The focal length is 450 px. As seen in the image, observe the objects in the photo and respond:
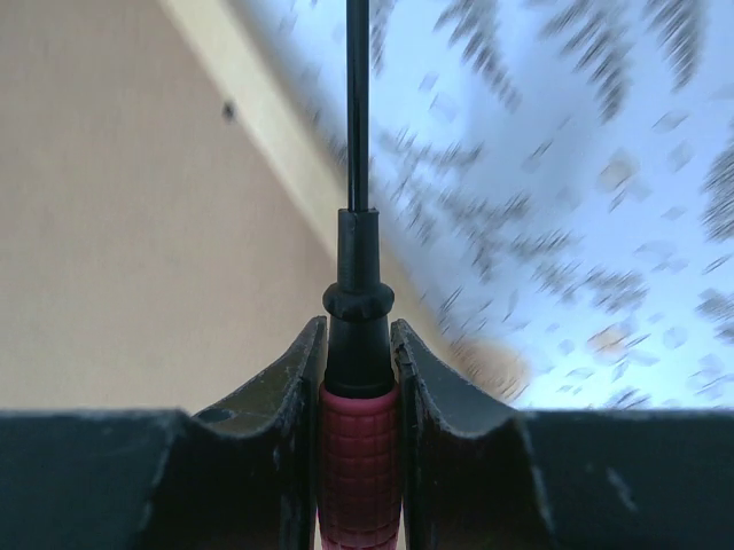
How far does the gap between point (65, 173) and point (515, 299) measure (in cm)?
17.5

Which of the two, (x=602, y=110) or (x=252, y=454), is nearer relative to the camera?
(x=252, y=454)

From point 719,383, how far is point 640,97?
114 mm

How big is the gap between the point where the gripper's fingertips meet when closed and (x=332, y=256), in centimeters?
3.2

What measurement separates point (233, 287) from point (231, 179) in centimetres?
4.5

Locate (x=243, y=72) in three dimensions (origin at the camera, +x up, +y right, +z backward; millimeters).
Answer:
(64, -38, -141)

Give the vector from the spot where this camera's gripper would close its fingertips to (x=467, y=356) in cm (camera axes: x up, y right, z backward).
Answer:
(-1.5, 4.3, -3.2)

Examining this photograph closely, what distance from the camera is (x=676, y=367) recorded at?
0.168m

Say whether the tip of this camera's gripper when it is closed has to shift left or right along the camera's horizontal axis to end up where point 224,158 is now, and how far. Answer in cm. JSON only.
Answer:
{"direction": "left", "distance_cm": 4.7}

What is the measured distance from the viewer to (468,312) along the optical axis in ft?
0.561

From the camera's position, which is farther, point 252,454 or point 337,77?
point 337,77

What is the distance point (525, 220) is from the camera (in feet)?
0.495

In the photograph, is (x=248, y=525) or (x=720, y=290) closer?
(x=248, y=525)

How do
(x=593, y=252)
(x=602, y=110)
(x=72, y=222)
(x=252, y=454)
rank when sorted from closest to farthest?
1. (x=252, y=454)
2. (x=602, y=110)
3. (x=593, y=252)
4. (x=72, y=222)

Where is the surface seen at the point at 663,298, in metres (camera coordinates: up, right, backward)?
(-0.008, 0.105, -0.156)

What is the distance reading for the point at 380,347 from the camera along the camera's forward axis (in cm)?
10.7

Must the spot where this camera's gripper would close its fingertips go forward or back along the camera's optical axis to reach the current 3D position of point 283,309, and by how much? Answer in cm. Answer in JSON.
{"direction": "forward", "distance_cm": 3.3}

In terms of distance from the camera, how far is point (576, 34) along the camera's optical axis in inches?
4.88

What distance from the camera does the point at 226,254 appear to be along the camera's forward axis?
17.4 centimetres

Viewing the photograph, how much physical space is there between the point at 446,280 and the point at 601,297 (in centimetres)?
5.5

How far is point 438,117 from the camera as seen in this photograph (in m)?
0.140

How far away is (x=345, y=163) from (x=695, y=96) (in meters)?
0.104

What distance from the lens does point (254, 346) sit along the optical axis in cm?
19.4

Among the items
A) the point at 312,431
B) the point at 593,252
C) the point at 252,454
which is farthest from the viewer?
the point at 593,252

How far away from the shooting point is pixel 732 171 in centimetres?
13.3

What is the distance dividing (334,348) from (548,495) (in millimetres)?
77

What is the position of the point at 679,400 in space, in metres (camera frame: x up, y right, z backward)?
(-0.049, 0.124, -0.175)
